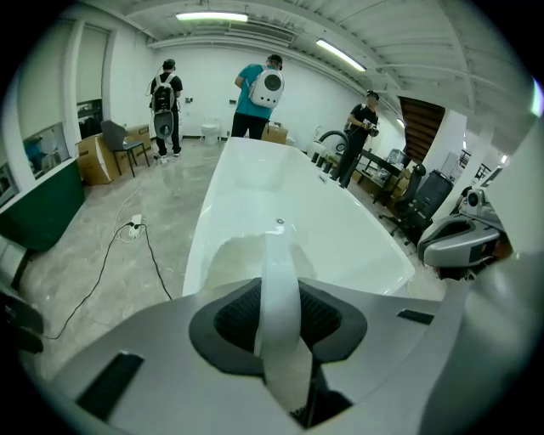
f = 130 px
* **foreground pick, the spot at pixel (214, 103) vs the spot at pixel (345, 236):** The spot at pixel (345, 236)
* **viewer distance to the spot at pixel (172, 224):** 85.4 centimetres
* **the spot at pixel (176, 168) distance from lens:** 147.7 centimetres
* **camera-to-spot at pixel (178, 192) distance:** 114.0 centimetres
* **distance camera to the spot at pixel (338, 169):** 70.8 centimetres
* **camera range to the spot at pixel (258, 115):** 113.2 centimetres
